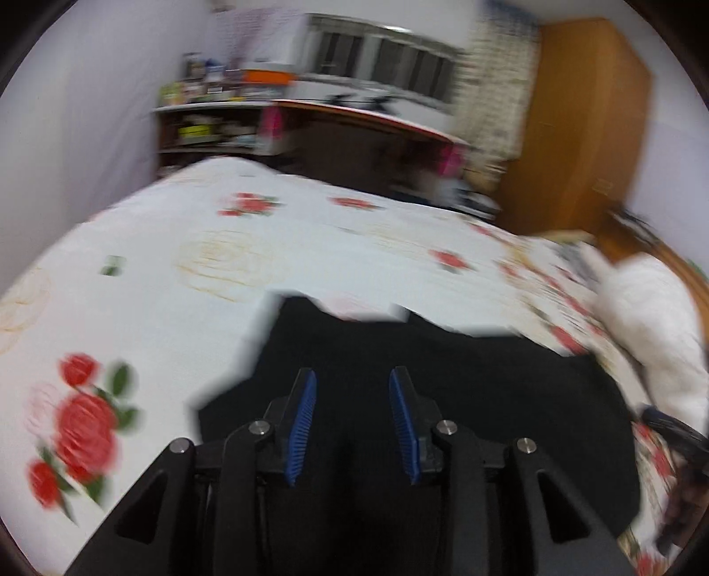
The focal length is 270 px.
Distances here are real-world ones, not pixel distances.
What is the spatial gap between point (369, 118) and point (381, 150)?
654mm

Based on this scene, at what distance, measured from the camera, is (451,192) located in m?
1.335

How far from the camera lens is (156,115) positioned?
924 mm

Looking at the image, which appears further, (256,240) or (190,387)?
(256,240)

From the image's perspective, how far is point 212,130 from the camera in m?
1.139

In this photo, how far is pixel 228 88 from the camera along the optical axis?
3.630 feet

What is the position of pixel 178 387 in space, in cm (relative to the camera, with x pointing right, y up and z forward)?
(-16.7, -8.1, 21.9)

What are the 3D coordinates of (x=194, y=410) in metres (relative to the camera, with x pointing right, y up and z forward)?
(-0.143, -0.098, 0.209)

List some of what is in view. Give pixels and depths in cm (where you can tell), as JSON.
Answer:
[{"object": "matt black cloth garment", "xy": [473, 384]}, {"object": "white rose-printed cotton-like bedsheet", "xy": [221, 265], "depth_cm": 38.4}, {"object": "orange wooden wardrobe", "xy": [584, 124]}]

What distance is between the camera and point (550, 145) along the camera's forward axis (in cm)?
99.7

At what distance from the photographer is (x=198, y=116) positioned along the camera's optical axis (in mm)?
1053

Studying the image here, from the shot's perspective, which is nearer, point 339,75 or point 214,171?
point 214,171

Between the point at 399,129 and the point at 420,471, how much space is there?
4.110ft

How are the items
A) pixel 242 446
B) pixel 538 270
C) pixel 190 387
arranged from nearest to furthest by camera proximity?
pixel 242 446 → pixel 190 387 → pixel 538 270

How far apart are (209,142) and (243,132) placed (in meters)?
0.197

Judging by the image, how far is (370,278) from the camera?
465mm

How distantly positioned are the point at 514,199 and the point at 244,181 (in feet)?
4.910

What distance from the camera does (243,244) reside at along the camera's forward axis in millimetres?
447
